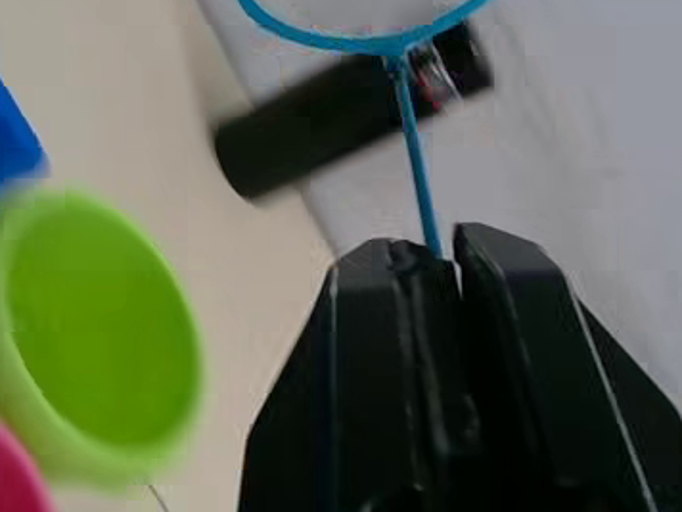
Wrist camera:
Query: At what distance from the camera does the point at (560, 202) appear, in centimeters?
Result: about 68 centimeters
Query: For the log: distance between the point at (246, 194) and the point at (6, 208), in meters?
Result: about 0.32 meters
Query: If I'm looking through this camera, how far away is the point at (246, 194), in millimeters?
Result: about 597 millimeters
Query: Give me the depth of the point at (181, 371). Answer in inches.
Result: about 13 inches
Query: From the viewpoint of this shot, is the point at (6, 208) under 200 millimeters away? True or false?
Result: false
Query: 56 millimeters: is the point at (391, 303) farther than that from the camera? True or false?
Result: true
